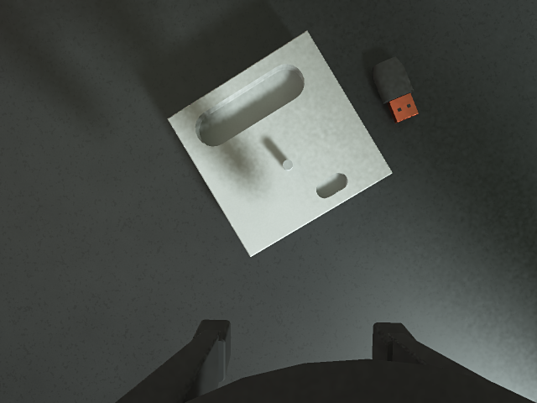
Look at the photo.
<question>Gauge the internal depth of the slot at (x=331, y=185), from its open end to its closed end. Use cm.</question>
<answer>0.4 centimeters.</answer>
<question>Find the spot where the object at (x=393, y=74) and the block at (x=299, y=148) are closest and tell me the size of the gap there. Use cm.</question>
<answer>2.1 centimeters.</answer>
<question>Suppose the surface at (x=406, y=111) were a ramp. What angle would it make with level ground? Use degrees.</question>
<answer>0 deg.</answer>
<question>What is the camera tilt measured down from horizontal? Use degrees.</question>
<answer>86 deg.</answer>
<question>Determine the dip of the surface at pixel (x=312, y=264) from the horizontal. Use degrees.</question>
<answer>0 deg.</answer>
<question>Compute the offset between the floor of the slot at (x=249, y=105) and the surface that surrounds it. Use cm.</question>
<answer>0.8 centimeters.</answer>
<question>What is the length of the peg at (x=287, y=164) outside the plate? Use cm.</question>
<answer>1.1 centimeters.</answer>
